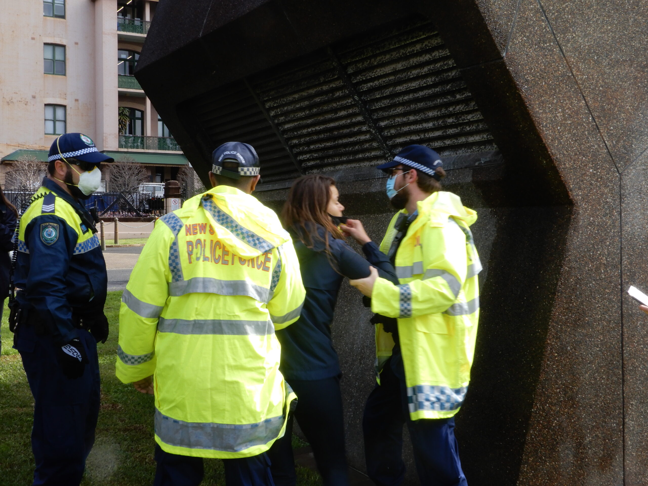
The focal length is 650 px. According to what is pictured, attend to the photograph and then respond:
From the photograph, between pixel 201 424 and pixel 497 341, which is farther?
pixel 497 341

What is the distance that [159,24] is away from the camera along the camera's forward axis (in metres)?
6.16

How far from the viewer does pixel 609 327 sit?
3.81 meters

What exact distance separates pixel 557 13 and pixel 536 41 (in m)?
0.25

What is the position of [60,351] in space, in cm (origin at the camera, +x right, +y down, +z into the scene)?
(-137, 56, 340)

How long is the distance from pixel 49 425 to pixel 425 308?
2.11 meters

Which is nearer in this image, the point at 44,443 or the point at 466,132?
the point at 44,443

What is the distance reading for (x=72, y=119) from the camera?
43375mm

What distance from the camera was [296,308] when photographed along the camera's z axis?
3.00 metres

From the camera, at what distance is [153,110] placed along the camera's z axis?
157 ft

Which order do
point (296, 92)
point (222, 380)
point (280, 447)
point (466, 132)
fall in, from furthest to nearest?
1. point (296, 92)
2. point (466, 132)
3. point (280, 447)
4. point (222, 380)

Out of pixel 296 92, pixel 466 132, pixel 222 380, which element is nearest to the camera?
pixel 222 380

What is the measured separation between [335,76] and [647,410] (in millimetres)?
3153

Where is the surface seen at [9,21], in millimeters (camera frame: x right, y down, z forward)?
(-19522, -13762, 40531)

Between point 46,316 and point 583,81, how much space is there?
3252 mm

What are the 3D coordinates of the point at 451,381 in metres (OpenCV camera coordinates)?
(0.61, 0.66, 3.12)

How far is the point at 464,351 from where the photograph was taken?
10.3 feet

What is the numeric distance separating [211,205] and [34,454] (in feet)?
6.06

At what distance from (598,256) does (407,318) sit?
135cm

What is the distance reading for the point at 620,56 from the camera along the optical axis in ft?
13.0

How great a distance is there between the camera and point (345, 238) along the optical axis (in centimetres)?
352

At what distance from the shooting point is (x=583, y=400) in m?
3.72

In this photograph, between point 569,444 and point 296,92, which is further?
point 296,92
